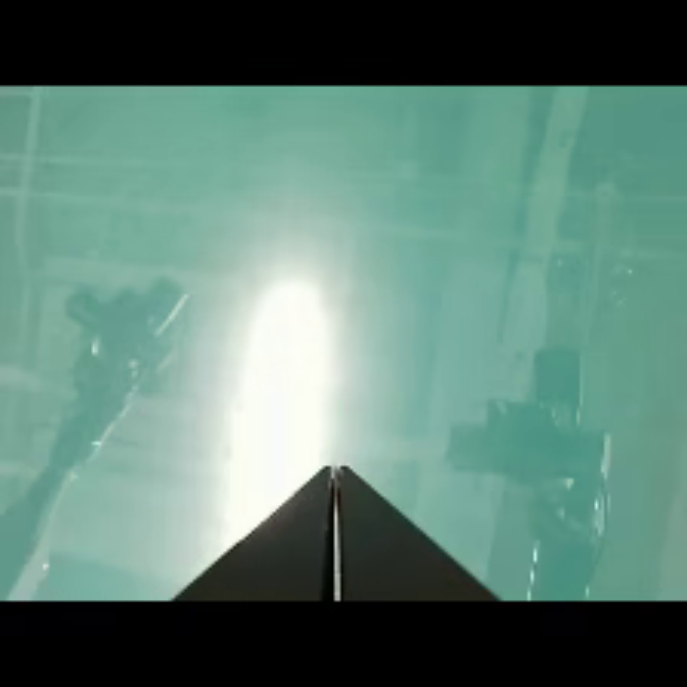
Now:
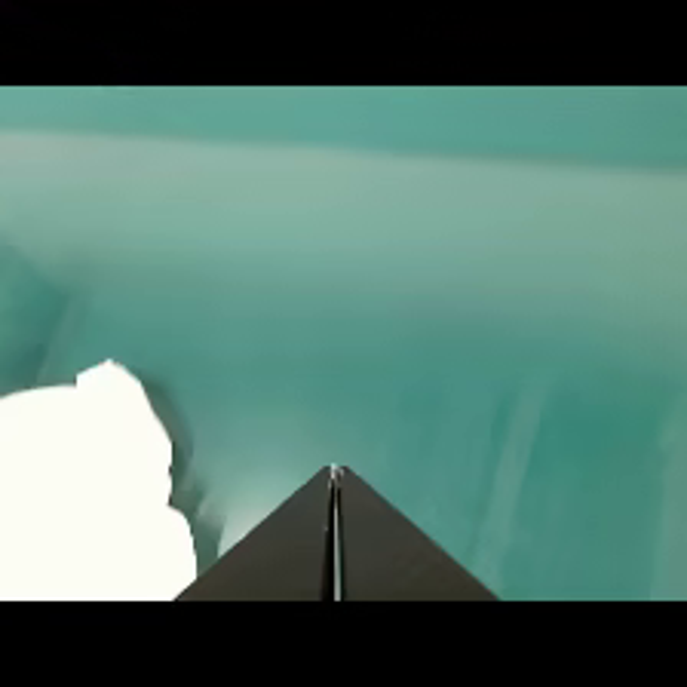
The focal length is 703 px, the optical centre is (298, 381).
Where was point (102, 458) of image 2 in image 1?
out of view
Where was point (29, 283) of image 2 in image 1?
out of view
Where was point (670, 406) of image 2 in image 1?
out of view
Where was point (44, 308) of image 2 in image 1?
out of view
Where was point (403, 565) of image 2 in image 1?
on the gripper
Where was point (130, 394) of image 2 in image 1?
out of view
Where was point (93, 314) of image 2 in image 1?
out of view
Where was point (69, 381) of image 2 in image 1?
out of view
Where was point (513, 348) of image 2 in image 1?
out of view
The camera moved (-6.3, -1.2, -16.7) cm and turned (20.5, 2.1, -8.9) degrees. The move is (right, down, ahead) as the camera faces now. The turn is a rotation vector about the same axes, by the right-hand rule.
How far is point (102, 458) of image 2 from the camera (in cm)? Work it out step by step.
Same point in image 1: out of view, so can't triangulate
Depth ~ 64.7 cm
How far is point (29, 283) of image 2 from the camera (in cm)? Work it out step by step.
Same point in image 1: out of view, so can't triangulate
Depth ~ 75.6 cm
